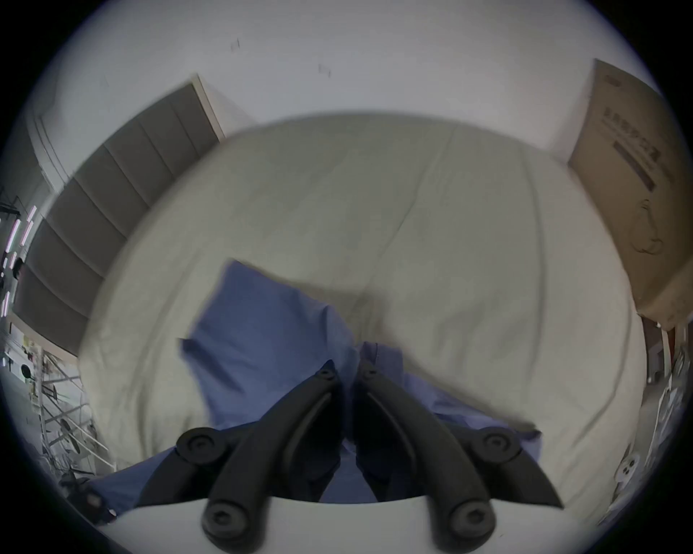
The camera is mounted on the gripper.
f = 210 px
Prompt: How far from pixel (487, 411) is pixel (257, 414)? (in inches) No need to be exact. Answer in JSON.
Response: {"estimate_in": 9}

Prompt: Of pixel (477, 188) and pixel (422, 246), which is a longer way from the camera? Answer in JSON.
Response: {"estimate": "pixel (477, 188)"}

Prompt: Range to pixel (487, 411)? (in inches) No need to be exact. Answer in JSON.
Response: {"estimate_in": 5}

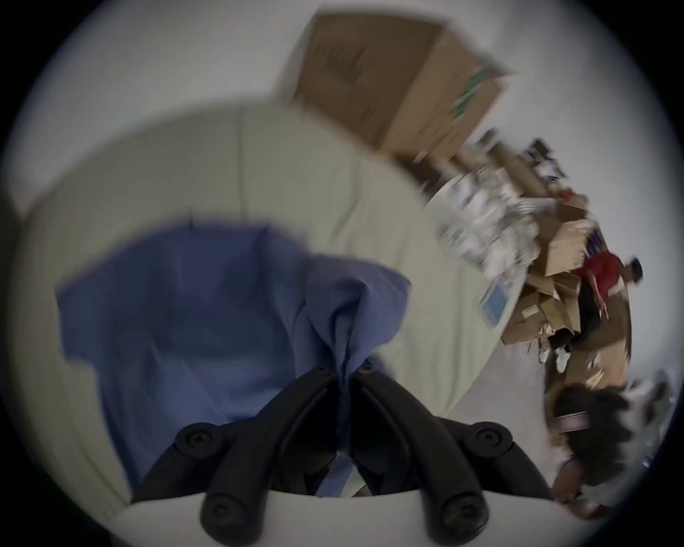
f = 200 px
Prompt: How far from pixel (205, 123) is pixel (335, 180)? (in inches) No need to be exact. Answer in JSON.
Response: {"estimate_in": 16}

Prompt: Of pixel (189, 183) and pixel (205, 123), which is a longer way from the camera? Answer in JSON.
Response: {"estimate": "pixel (205, 123)"}

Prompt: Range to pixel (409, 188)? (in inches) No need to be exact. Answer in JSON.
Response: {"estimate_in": 18}

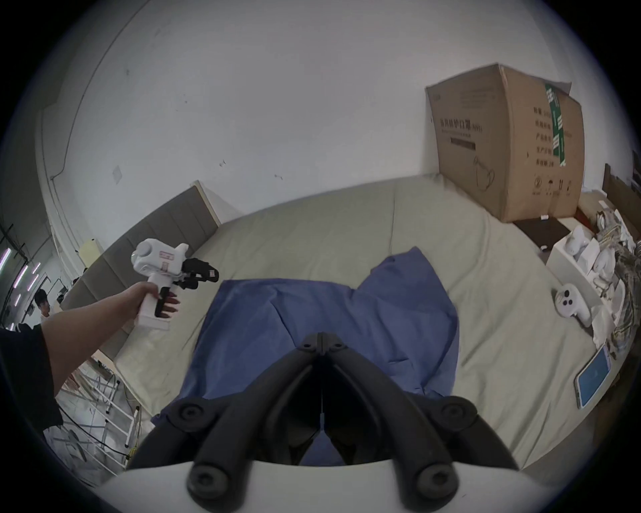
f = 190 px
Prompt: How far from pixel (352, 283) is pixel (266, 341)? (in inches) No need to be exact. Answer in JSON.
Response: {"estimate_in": 9}

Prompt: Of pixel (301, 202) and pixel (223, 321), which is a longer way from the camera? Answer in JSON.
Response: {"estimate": "pixel (301, 202)"}

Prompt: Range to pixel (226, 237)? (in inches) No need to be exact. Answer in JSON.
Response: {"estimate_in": 39}

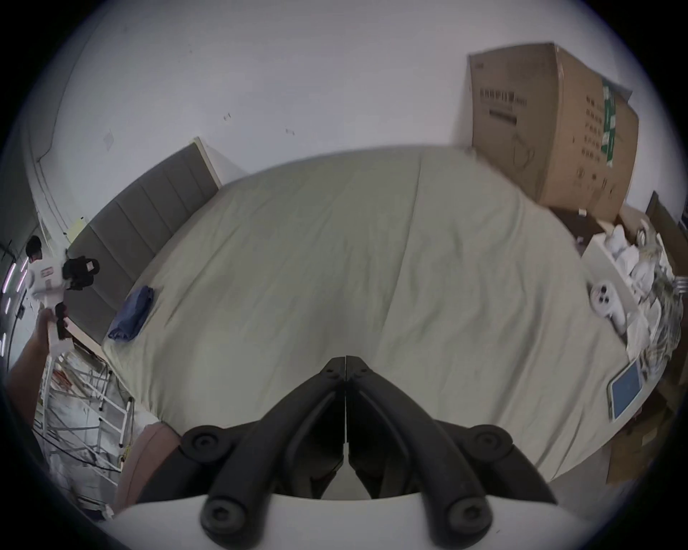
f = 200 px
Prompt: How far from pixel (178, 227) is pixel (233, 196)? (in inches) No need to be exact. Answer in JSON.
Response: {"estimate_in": 14}

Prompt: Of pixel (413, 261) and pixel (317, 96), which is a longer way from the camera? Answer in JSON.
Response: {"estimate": "pixel (317, 96)"}

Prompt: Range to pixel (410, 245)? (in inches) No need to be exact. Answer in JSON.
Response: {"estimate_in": 15}

